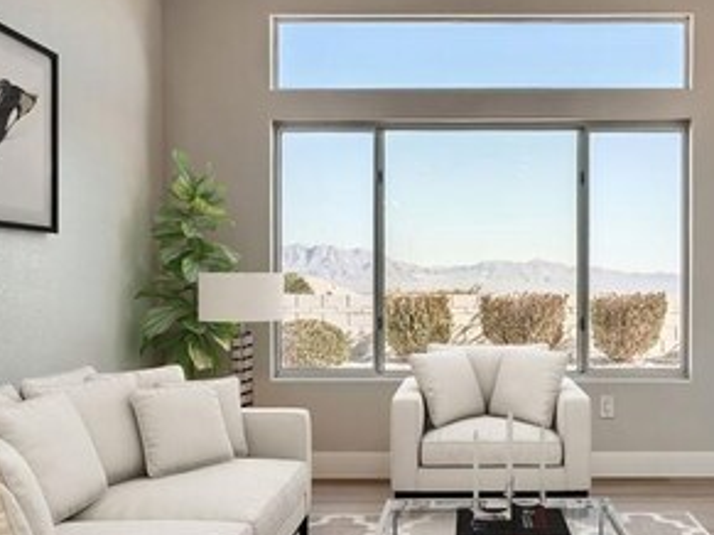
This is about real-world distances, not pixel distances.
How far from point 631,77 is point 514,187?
1.00 meters

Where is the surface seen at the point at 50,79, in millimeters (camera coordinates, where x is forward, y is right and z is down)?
(4041, -1289, -806)

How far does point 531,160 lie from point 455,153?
0.48 meters

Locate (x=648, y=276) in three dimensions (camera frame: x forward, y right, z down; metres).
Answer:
(5.33, 1.84, 0.05)

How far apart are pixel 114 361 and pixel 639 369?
3040 mm

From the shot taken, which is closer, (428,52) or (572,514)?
(572,514)

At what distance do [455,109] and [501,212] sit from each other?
698 mm

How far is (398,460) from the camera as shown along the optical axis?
435 cm

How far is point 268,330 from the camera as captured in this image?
220 inches

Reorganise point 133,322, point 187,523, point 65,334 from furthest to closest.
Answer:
point 133,322, point 65,334, point 187,523

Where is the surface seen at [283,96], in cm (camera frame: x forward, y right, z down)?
(554, -43, -105)

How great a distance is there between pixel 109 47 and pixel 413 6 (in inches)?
69.7

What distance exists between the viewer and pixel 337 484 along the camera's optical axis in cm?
535

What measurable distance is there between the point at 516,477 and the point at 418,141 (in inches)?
90.0

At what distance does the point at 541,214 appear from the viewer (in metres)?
5.43

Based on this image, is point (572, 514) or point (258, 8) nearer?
point (572, 514)

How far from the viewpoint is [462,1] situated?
532 centimetres

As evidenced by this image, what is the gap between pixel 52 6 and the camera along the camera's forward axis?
13.5ft

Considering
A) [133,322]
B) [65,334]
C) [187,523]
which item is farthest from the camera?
[133,322]

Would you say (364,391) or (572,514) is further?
(364,391)

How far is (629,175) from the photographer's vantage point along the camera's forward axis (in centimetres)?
534

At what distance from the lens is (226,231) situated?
557cm

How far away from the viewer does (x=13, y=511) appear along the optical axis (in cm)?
217
